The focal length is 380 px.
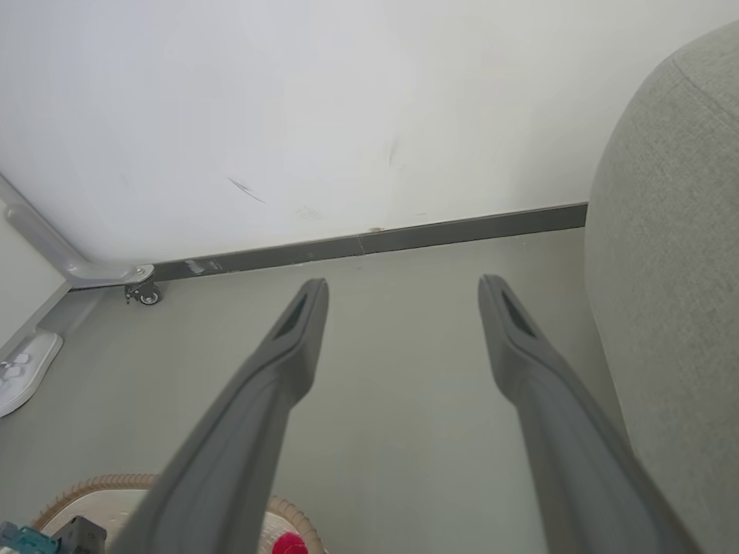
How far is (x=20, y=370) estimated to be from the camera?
2.219 ft

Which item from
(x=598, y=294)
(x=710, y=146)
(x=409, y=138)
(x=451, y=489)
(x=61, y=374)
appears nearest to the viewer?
(x=710, y=146)

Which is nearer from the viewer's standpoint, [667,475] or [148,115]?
[667,475]

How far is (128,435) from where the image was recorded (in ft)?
1.816

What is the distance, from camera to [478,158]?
1.724ft

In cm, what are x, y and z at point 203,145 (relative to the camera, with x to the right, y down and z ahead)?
(-24.7, -19.7, 57.3)

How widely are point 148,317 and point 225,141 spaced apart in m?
0.395

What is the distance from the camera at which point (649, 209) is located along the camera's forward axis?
0.218 metres

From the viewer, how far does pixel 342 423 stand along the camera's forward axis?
47.0 cm

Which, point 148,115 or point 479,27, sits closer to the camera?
point 479,27

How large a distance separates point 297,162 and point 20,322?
593mm

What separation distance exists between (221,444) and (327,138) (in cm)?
52.2

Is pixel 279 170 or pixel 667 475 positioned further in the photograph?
pixel 279 170

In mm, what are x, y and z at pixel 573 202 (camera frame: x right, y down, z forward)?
(302, -110, 555)

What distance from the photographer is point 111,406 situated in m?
0.604

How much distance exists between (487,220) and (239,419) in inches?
22.76

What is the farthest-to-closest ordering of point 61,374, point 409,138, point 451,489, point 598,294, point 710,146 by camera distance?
point 61,374 > point 409,138 > point 451,489 > point 598,294 > point 710,146

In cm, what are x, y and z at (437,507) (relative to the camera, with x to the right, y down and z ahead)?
(6.8, 23.0, 37.6)

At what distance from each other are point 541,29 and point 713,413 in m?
0.412

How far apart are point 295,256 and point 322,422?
33.4 centimetres

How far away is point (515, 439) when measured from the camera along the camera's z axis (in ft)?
1.306

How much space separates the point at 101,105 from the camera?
1.798 feet

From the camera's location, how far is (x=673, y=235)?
0.634 ft
